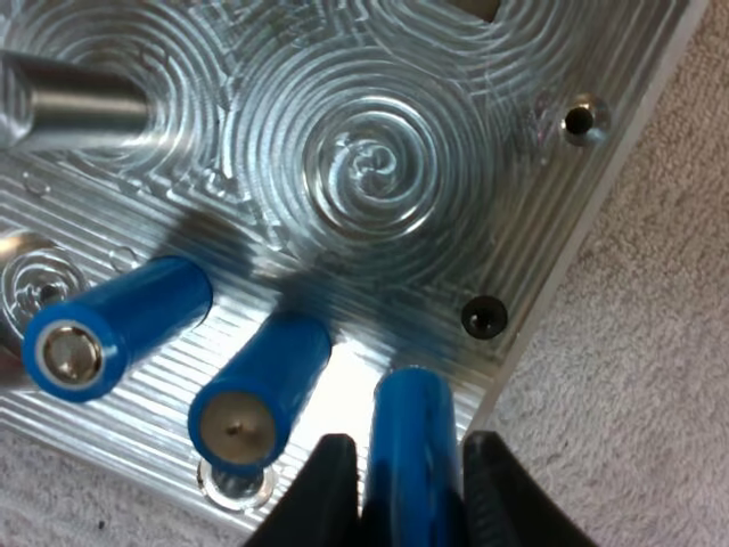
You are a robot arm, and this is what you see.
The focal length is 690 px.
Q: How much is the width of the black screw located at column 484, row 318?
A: 0.4 inches
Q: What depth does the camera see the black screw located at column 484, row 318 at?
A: 6.3 inches
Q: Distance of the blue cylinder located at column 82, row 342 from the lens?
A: 4.7 inches
